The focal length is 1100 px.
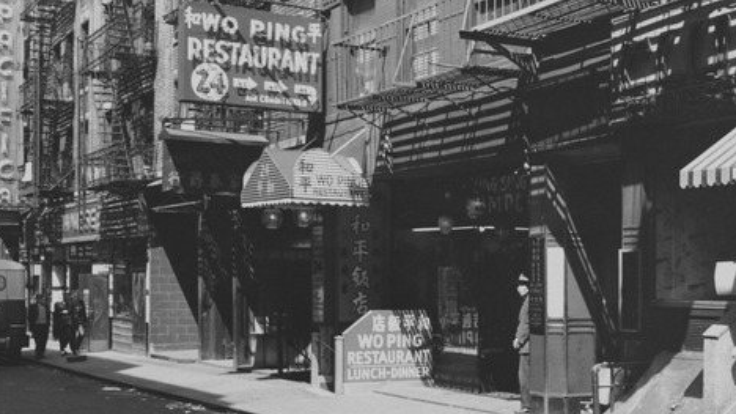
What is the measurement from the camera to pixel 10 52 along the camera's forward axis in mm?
46422

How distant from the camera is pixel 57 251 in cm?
4234

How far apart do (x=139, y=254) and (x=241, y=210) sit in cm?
669

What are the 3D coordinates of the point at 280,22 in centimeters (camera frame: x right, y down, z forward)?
(-171, -361, 2159)

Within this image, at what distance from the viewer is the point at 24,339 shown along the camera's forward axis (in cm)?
3043

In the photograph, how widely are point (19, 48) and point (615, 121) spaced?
1469 inches

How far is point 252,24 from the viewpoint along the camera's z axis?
21.2 m

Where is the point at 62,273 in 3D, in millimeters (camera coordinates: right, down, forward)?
(-11968, 2583, 43450)

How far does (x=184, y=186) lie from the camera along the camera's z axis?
24.5m

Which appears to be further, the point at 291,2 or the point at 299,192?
the point at 291,2

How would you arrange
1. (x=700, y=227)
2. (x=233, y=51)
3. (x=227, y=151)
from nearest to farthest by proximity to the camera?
(x=700, y=227), (x=233, y=51), (x=227, y=151)

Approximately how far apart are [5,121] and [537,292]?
116 feet

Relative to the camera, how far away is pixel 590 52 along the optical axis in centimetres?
1513

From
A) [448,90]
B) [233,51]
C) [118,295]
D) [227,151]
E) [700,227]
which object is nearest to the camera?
[700,227]

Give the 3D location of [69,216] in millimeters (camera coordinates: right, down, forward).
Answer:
(-10745, 337, 40008)

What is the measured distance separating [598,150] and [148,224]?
1841 centimetres

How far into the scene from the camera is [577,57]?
605 inches

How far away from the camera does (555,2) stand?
1372 cm

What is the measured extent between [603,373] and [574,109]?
402 cm

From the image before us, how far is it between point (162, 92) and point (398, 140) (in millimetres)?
13364

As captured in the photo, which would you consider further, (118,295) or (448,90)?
(118,295)

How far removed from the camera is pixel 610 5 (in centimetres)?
1401
